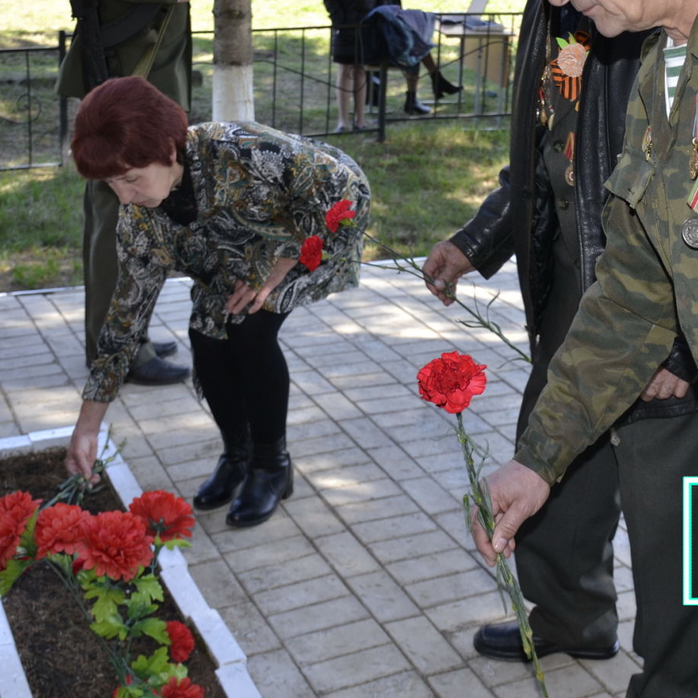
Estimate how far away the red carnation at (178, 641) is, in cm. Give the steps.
Endpoints: (176, 620), (182, 663)
Physical size ≈ 9.9 cm
Size in the image = √((182 − 176)² + (663 − 620)²) = 43 px
Focal length ≈ 1280 px
Distance from the camera = focal length × physical size / size in the image = 1280 × 9.9 / 43 = 294.7 cm
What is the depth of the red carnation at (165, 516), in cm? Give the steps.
Endpoints: (129, 510), (192, 510)
Physical size ≈ 15.7 cm
Size in the image = 192 − 129 = 63 px
Distance from the camera = focal length × physical size / size in the image = 1280 × 15.7 / 63 = 319.0 cm
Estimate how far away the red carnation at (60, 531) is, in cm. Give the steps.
Endpoints: (36, 518), (91, 518)
Physical size ≈ 12.2 cm
Size in the image = 91 − 36 = 55 px
Distance from the camera = focal length × physical size / size in the image = 1280 × 12.2 / 55 = 283.9 cm
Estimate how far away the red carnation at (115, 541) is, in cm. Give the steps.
Endpoints: (79, 548), (152, 548)
Physical size ≈ 16.3 cm
Size in the image = 152 − 79 = 73 px
Distance from the camera = focal length × physical size / size in the image = 1280 × 16.3 / 73 = 285.8 cm
